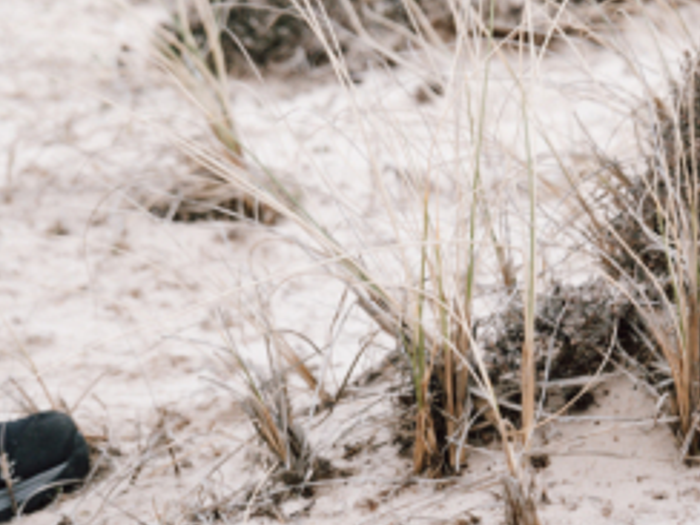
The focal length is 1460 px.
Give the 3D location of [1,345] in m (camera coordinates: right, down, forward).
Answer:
(-0.56, 0.13, 2.50)

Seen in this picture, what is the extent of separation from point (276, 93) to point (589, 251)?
1.56 m

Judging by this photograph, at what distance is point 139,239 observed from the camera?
289 centimetres

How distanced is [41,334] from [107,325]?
0.11 metres

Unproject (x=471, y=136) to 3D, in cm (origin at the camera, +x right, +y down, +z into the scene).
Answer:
(17, -17, 198)

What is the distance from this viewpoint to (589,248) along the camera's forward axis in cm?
207

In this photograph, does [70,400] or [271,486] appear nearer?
[271,486]

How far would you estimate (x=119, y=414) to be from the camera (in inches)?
88.4

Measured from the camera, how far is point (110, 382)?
2.36 meters

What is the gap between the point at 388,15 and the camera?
3638mm

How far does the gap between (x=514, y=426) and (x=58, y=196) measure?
1507 millimetres

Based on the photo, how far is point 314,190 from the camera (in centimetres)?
290

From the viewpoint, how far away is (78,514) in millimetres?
1961

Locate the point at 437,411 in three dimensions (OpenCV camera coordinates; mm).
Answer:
(114, 189, 1890)

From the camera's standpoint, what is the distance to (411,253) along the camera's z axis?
2.40m

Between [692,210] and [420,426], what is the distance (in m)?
0.43

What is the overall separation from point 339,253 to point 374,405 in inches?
8.7

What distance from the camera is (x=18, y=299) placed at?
271cm

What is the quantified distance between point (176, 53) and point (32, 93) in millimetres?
377
